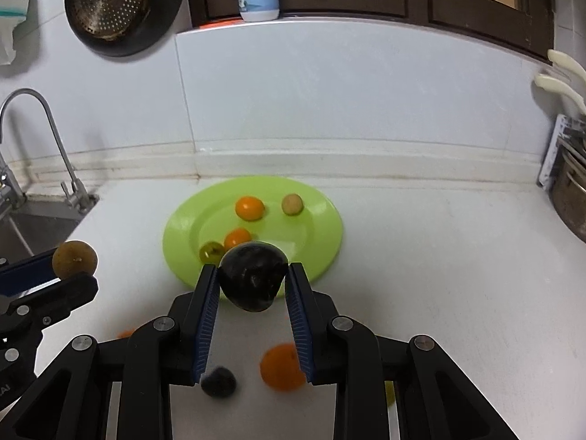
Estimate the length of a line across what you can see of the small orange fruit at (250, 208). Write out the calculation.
Physical span: about 3.9 cm
Edges: (234, 208), (264, 208)
Span in the image = 264 - 234 = 30 px
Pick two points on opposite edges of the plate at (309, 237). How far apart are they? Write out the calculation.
Physical span: about 21.9 cm
Edges: (163, 235), (341, 225)
Span in the image = sqrt((341 - 163)^2 + (235 - 225)^2) = 178 px
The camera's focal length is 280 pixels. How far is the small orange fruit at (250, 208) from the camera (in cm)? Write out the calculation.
Distance = focal length * physical span / span in the image = 280 * 3.9 / 30 = 36.4 cm
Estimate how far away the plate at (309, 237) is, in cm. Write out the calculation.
Distance = focal length * physical span / span in the image = 280 * 21.9 / 178 = 34.4 cm
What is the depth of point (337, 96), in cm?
37.9
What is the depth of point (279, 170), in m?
0.451
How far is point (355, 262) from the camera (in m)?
0.294
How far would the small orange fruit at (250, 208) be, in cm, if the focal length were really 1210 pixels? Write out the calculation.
Distance = focal length * physical span / span in the image = 1210 * 3.9 / 30 = 157.3 cm
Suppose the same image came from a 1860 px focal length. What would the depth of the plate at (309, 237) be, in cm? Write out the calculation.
Distance = focal length * physical span / span in the image = 1860 * 21.9 / 178 = 228.8 cm
